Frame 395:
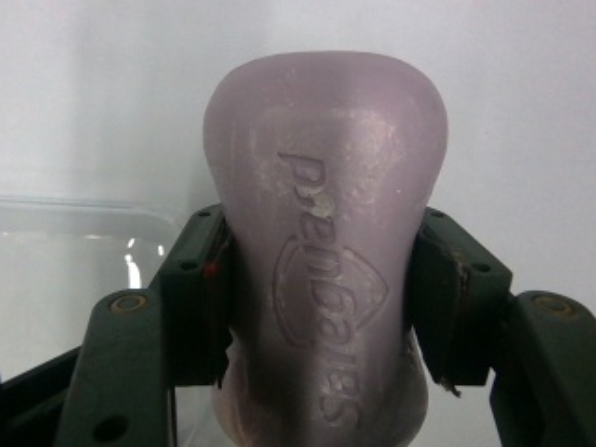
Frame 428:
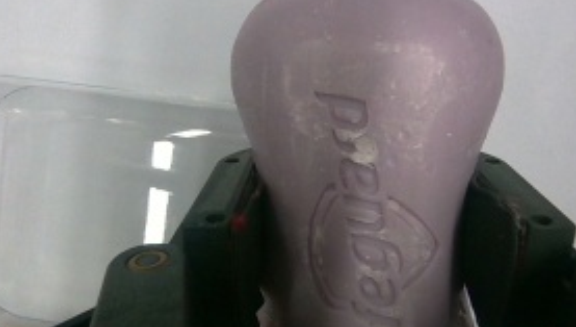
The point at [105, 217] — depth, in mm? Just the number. 181
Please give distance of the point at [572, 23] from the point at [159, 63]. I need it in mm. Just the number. 151
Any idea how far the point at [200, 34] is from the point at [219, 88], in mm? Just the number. 21
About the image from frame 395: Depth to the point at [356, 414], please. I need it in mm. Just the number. 69
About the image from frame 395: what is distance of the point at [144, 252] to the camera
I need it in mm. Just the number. 155
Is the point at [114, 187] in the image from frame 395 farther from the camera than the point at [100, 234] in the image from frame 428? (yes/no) No.
